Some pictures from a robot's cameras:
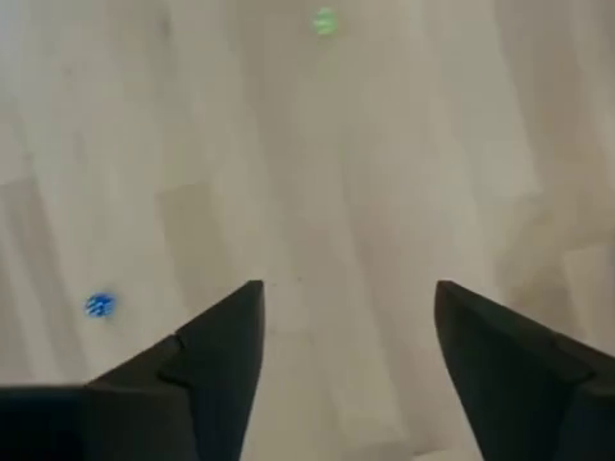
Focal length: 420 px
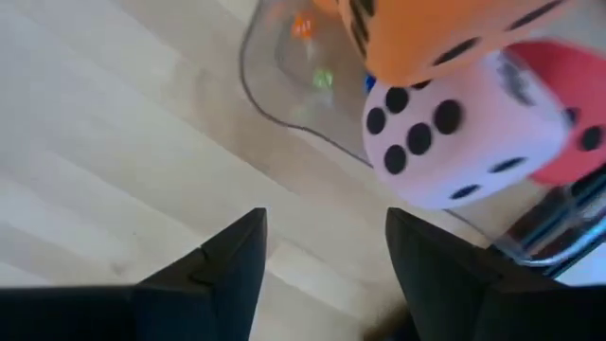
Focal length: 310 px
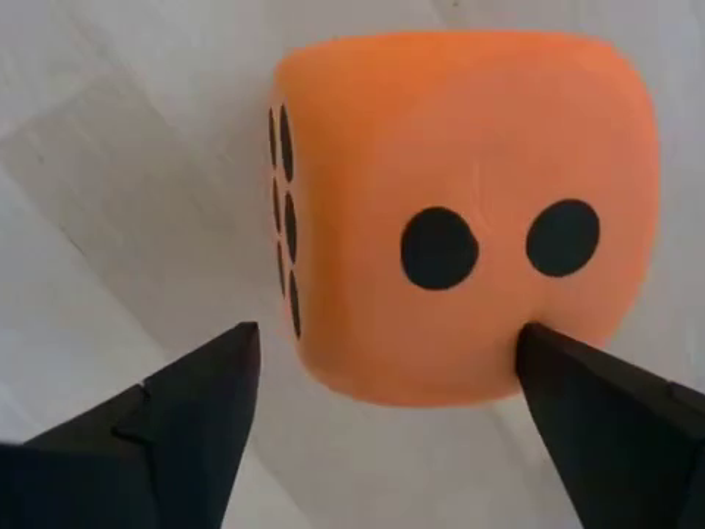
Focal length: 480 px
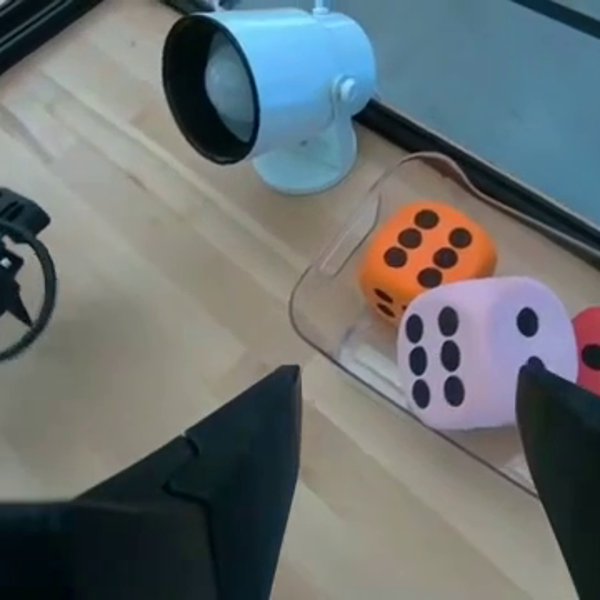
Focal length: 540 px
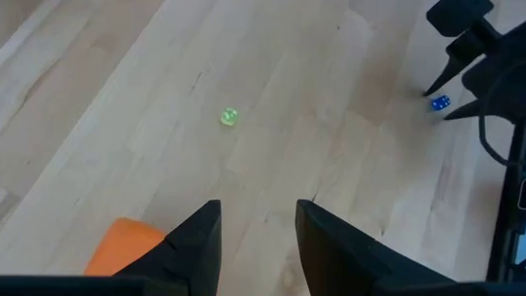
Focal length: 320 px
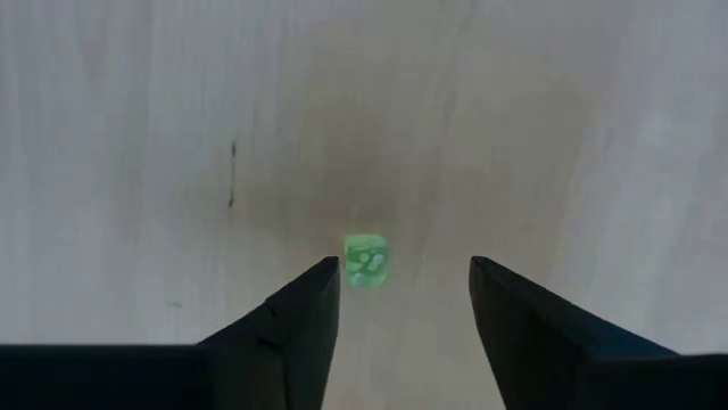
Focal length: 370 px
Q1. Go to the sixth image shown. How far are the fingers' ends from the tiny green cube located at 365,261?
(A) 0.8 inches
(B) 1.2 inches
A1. A

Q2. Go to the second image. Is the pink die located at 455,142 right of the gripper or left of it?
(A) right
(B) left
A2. A

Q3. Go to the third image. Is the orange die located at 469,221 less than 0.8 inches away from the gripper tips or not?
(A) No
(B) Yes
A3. A

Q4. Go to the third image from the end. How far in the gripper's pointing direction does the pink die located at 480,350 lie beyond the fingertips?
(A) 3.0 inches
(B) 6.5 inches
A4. B

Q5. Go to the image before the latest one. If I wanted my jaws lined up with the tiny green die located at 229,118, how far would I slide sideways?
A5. Left: 0.3 inches.

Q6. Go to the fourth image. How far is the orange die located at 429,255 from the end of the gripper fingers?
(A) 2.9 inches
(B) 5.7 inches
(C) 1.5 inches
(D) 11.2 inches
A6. D

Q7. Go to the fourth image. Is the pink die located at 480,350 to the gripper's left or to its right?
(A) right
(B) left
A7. A

